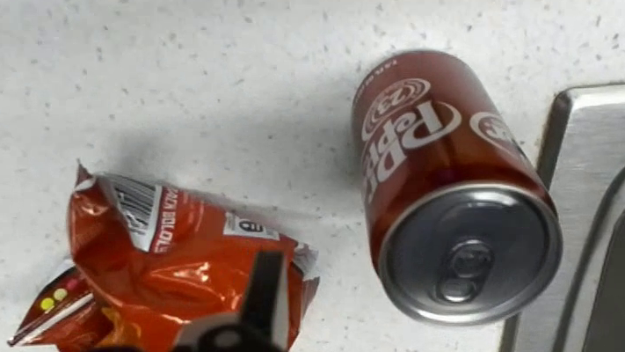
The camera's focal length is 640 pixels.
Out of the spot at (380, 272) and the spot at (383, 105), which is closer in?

the spot at (380, 272)

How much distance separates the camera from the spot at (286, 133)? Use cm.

29.1 cm

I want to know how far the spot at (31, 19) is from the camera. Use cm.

26.1 cm

